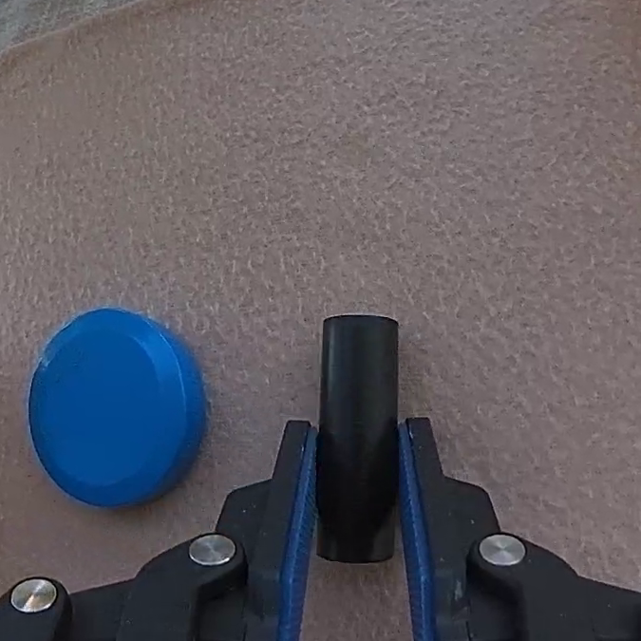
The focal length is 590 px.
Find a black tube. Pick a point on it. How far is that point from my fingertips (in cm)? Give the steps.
Where the fingertips would meet: at (360, 448), depth ≈ 12.9 cm
Black tube: at (359, 435), depth ≈ 11.7 cm
Ahead = object depth − fingertip depth = 11.7 − 12.9 = -1.2 cm
Right of the fingertips ≈ 0.0 cm
Down from the fingertips ≈ -0.6 cm
Total distance = √(ahead² + right² + down²) = √((-1.2)² + 0.0² + (-0.6)²) = 1.3 cm
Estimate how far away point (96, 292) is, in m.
0.154
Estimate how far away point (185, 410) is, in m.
0.127
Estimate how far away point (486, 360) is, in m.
0.128
